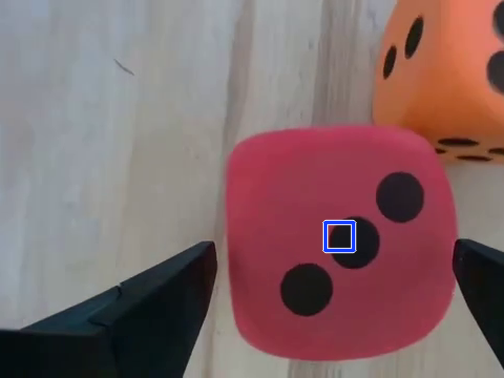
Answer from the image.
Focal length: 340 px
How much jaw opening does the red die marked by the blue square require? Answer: ~7.8 cm
